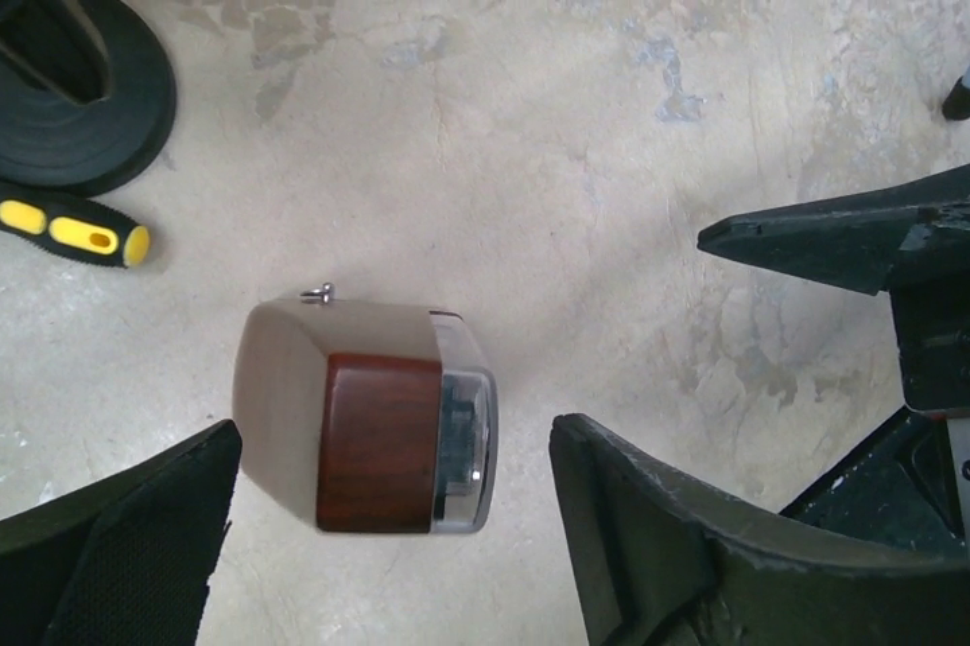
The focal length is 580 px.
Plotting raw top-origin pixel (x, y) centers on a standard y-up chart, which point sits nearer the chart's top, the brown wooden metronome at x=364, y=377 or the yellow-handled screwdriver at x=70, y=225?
the brown wooden metronome
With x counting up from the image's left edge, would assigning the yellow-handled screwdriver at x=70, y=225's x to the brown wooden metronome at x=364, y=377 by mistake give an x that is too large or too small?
too small
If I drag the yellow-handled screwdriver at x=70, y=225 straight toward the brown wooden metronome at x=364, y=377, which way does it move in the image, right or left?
right
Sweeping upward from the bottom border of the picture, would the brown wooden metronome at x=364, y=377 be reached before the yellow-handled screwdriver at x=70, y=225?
yes
